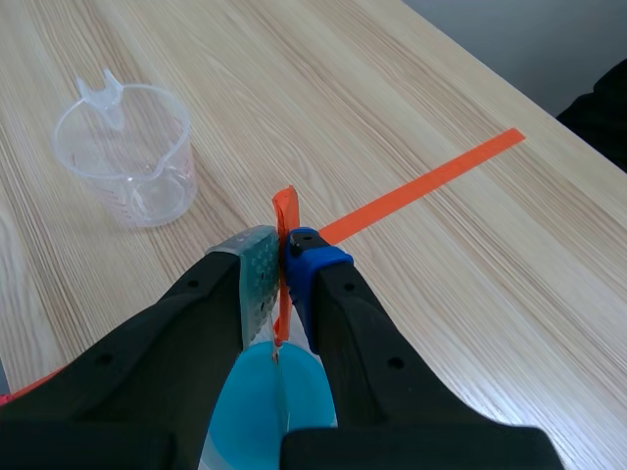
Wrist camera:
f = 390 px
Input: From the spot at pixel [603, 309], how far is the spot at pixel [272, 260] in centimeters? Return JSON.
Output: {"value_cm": 34.7}
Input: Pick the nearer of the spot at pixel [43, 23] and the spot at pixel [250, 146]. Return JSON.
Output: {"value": "spot at pixel [250, 146]"}
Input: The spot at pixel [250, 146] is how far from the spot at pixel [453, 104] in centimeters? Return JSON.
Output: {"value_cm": 25.0}
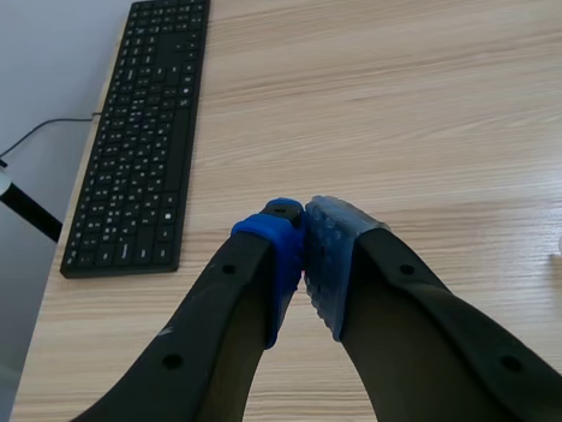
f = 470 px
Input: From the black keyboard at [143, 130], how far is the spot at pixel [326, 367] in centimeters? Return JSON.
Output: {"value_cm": 31.5}
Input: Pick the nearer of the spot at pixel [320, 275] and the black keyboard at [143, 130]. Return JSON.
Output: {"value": "spot at pixel [320, 275]"}
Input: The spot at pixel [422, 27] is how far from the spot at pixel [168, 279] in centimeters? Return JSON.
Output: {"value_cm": 38.5}
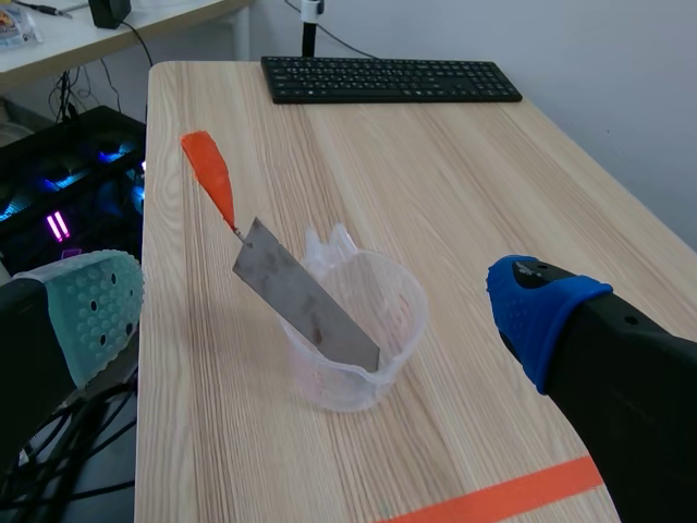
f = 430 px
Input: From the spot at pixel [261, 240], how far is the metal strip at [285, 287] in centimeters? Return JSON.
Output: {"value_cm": 3.2}
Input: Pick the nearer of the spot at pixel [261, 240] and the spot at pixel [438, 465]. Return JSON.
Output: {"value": "spot at pixel [261, 240]"}
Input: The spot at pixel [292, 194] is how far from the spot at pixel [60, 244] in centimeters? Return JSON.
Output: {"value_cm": 72.9}
